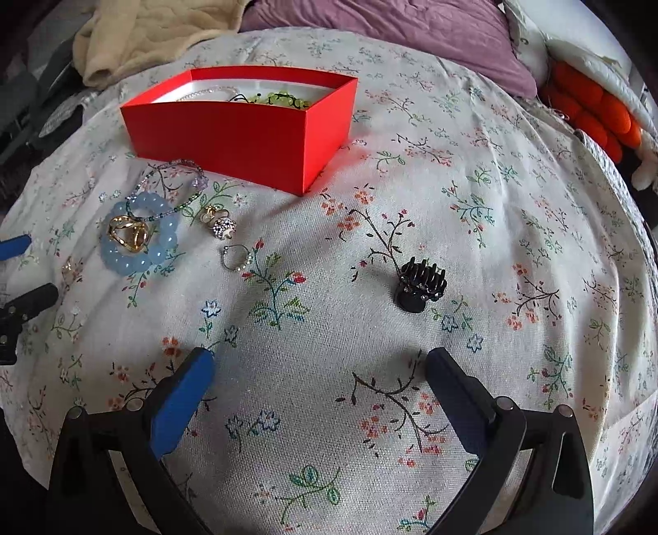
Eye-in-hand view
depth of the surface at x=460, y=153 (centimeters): 19
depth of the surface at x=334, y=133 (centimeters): 16
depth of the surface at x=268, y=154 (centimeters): 13
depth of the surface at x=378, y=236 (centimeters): 14
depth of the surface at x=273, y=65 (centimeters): 27
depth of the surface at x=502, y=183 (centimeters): 18
